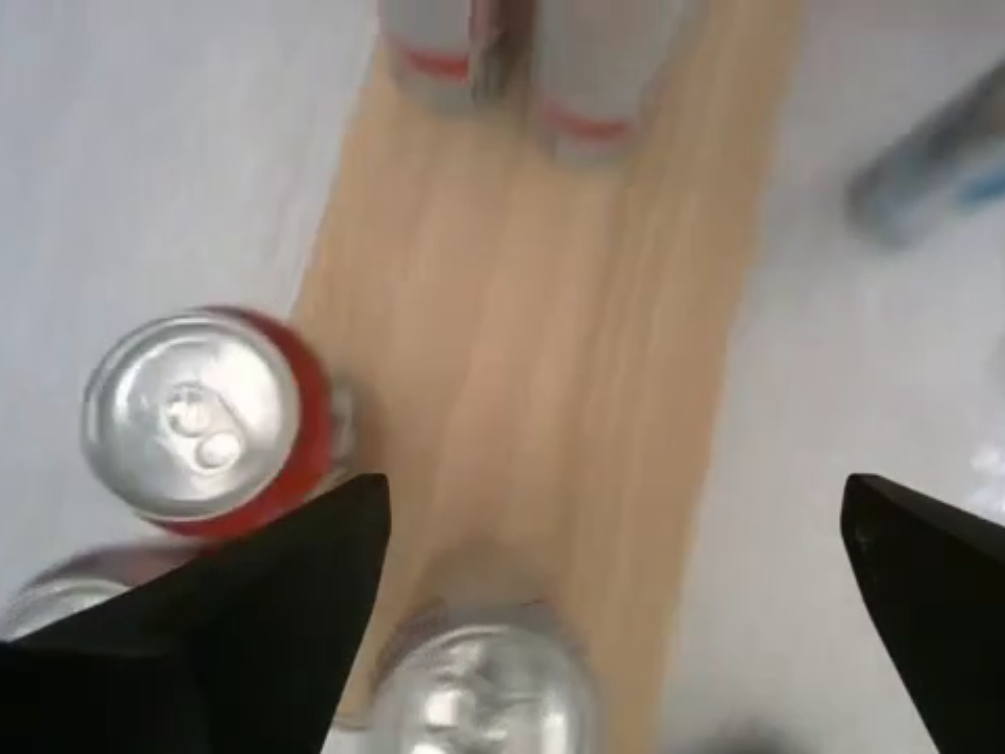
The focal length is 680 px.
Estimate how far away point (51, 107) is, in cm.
33.9
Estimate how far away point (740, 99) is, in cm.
33.2
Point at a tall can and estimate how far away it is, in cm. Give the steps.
Pixel: (218, 436)
Opposite edges: (123, 497), (305, 345)
Apparent span = √((305 - 123)² + (497 - 345)²) = 237 px
True span ≈ 5.8 cm
Depth = focal length · true span / apparent span = 680 · 5.8 / 237 = 16.6 cm
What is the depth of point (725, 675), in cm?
34.1
